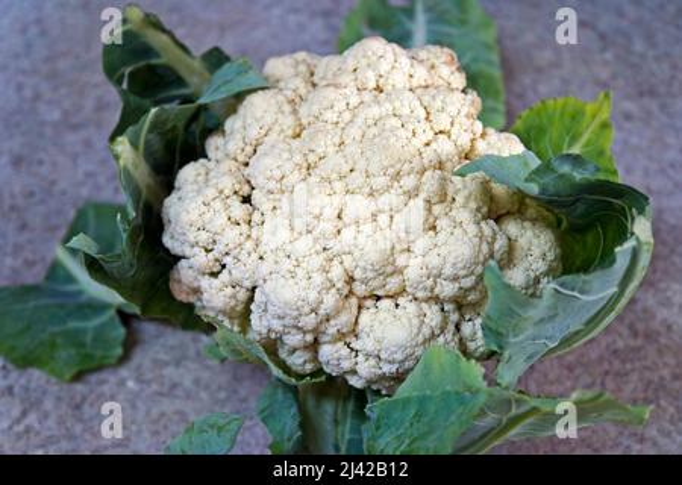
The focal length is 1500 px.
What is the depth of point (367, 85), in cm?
69.0
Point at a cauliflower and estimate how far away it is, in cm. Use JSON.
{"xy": [353, 214], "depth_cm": 65.7}
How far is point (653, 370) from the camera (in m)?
0.760
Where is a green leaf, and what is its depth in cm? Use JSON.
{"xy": [158, 152], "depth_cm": 70.5}
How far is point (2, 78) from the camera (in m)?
0.819
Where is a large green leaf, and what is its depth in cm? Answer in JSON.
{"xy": [585, 256], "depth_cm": 67.9}
